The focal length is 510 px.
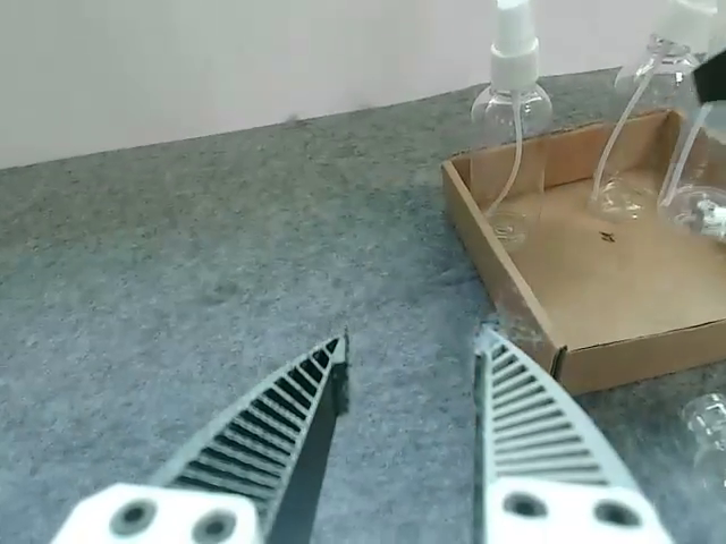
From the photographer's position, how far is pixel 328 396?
4.57 inches

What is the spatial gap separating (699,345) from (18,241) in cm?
44.0

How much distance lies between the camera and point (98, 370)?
0.948 ft

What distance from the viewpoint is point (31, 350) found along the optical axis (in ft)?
1.005

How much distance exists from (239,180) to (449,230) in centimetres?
17.5

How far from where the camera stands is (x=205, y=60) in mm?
421

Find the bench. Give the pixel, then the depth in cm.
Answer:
(171,248), 35.6 cm

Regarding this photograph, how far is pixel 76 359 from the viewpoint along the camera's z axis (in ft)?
0.972

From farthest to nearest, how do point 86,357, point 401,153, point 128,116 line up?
point 128,116
point 401,153
point 86,357

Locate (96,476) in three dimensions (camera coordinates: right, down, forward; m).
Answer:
(-0.126, 0.097, 0.243)

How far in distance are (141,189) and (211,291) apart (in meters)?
0.147

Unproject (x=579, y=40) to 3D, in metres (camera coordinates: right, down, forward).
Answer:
(0.182, -0.194, 0.432)

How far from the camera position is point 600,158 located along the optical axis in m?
0.333

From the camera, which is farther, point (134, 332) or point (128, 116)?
point (128, 116)

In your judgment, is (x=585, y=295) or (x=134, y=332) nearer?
(x=585, y=295)

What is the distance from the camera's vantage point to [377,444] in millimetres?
235

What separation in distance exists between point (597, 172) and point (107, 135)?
1.322 feet

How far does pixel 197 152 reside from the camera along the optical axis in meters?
0.443
